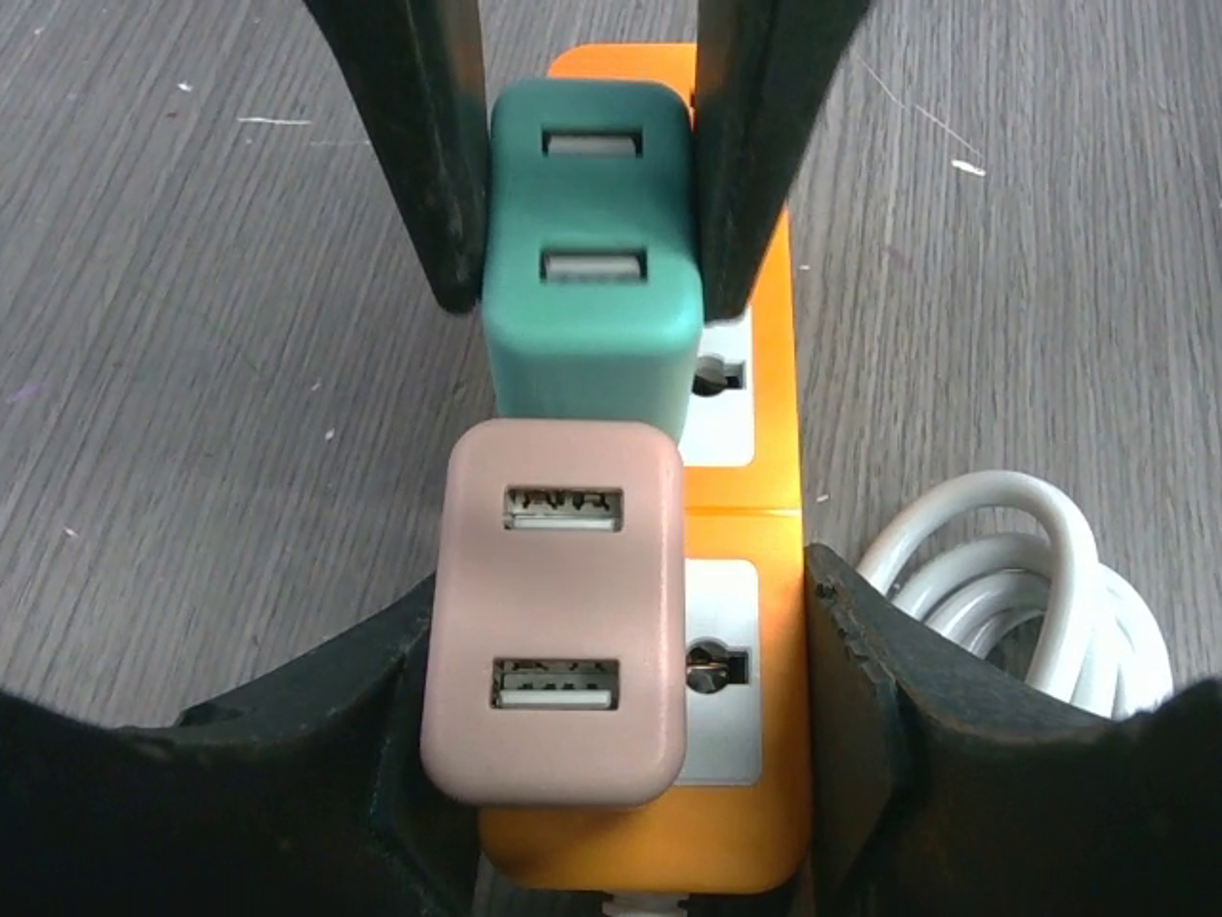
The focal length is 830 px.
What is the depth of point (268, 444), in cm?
16.7
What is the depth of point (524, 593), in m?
0.084
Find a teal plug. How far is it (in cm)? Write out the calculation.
Pixel: (594, 285)
Endpoints: (488, 251), (698, 262)
Size in pixels = sqrt((698 - 488)^2 + (262 - 251)^2) = 210 px
Physical size ≈ 2.4 cm
Depth = focal length * physical size / size in pixels = 830 * 2.4 / 210 = 9.5 cm
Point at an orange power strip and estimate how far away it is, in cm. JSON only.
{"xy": [716, 839], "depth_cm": 11.1}
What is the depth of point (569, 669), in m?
0.083
